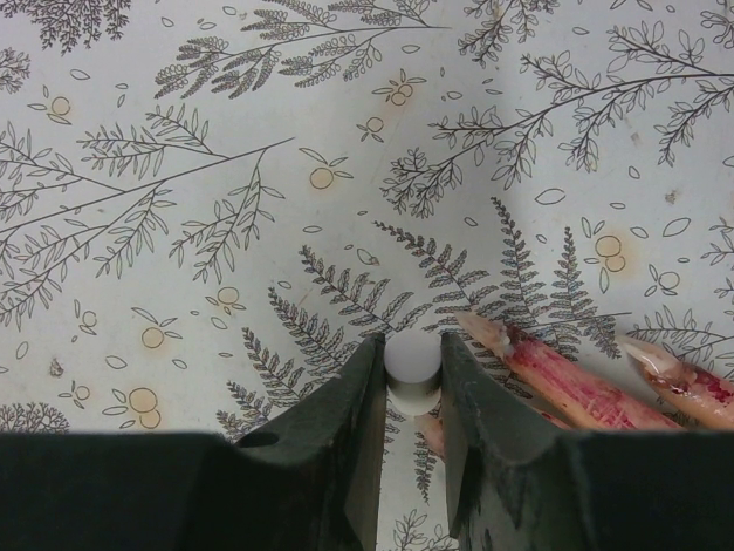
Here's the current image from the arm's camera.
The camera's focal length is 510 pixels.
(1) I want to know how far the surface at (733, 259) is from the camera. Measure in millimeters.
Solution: 164
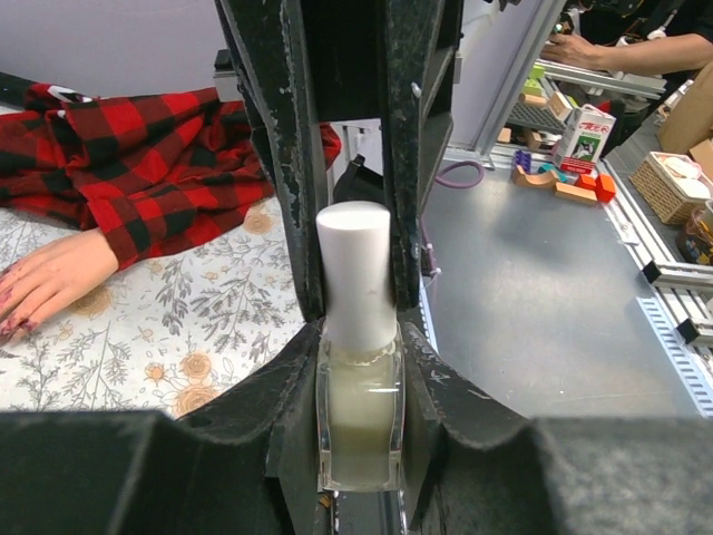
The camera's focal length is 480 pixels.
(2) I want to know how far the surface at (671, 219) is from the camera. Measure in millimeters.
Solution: 2358
